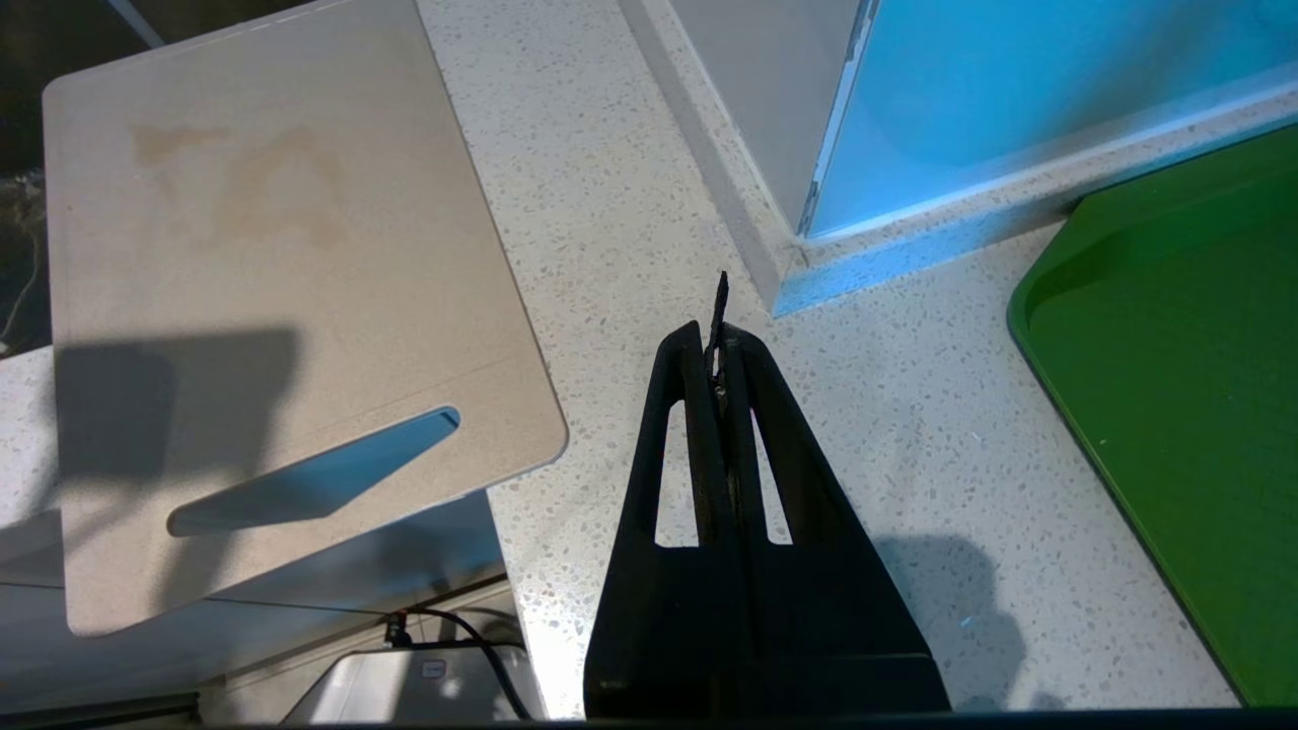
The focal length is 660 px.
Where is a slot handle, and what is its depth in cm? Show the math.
Position in the image: (314, 477)
Opposite edges: (184, 537), (446, 437)
Size in pixels = √((446 - 184)² + (537 - 437)²) = 280 px
Actual size ≈ 13.7 cm
Depth = focal length × actual size / size in pixels = 660 × 13.7 / 280 = 32.3 cm
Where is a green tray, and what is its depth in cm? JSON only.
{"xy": [1186, 407], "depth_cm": 33.1}
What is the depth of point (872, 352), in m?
0.349
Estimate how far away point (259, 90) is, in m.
0.429
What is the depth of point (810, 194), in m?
0.299
